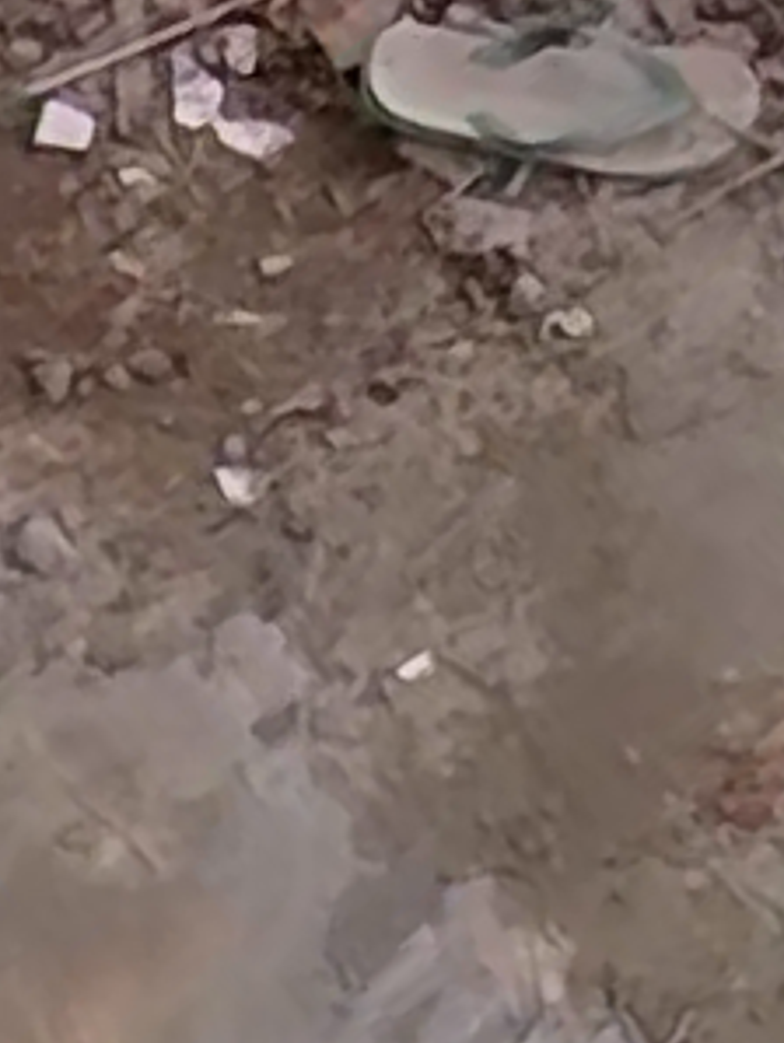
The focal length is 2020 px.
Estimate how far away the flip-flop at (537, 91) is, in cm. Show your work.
Opposite edges: (361, 71), (755, 121)
Real size: about 27.2 cm
Apparent size = sqrt((755 - 361)^2 + (121 - 71)^2) = 397 px
Depth = focal length * real size / apparent size = 2020 * 27.2 / 397 = 138.4 cm
